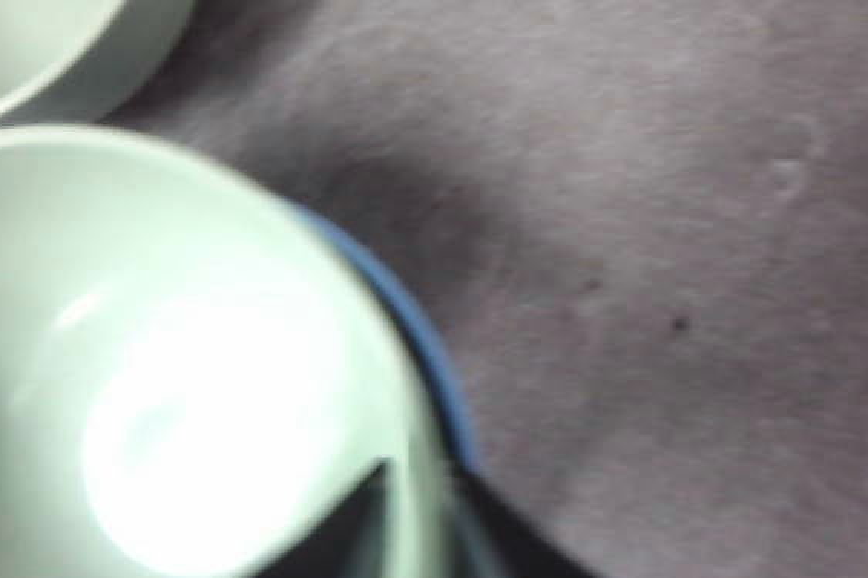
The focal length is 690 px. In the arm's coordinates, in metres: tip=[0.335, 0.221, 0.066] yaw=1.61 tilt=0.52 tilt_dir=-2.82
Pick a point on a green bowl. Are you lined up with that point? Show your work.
Green bowl: pixel (146, 403)
Going straight down, the gripper lands at: (418, 474)
Offset right in the image ≈ -0.075 m
Offset up in the image ≈ 0.014 m
Image right, in the arm's axes = (cos(yaw), sin(yaw)) = (cos(1.61), sin(1.61)) = (-0.039, 0.999)
Image up, in the arm's axes = (-sin(yaw), cos(yaw)) = (-0.999, -0.039)
Move = offset right * image right + offset up * image up = -0.075 * (-0.039, 0.999) + 0.014 * (-0.999, -0.039) = (-0.011, -0.075) m
New position = tip + move = (0.335, 0.221) + (-0.011, -0.075) = (0.324, 0.146) m
Length of the move = sqrt((-0.011)^2 + (-0.075)^2) = 0.076 m
Lined up (within 0.02 m)? 0.076 >= 0.02, so no
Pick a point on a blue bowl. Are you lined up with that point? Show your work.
Blue bowl: pixel (439, 391)
Going straight down, the gripper lands at: (418, 474)
Offset right in the image ≈ 0.002 m
Offset up in the image ≈ 0.016 m
Image right, in the arm's axes = (cos(yaw), sin(yaw)) = (cos(1.61), sin(1.61)) = (-0.039, 0.999)
Image up, in the arm's axes = (-sin(yaw), cos(yaw)) = (-0.999, -0.039)
Move = offset right * image right + offset up * image up = 0.002 * (-0.039, 0.999) + 0.016 * (-0.999, -0.039) = (-0.016, 0.001) m
New position = tip + move = (0.335, 0.221) + (-0.016, 0.001) = (0.319, 0.222) m
Length of the move = sqrt((-0.016)^2 + 0.001^2) = 0.016 m
Lined up (within 0.02 m)? 0.016 < 0.02, so yes
